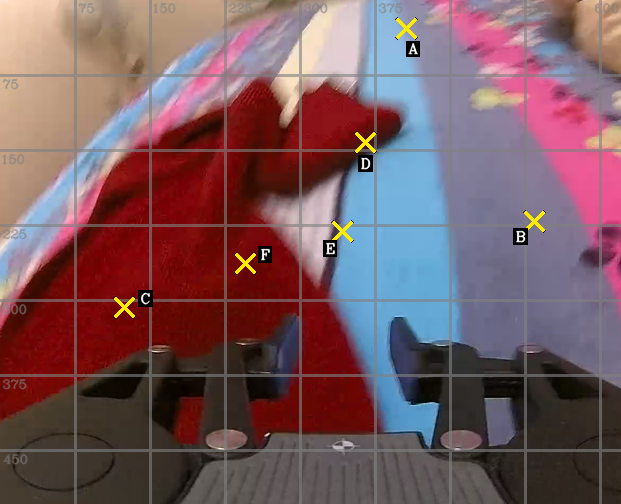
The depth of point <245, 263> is 377 millimetres.
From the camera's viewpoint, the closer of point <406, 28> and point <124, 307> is point <124, 307>.
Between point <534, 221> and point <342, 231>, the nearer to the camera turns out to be point <534, 221>.
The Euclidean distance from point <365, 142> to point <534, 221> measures 225 millimetres.
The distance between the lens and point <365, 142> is 461 millimetres.
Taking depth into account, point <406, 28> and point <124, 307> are 906 millimetres apart.
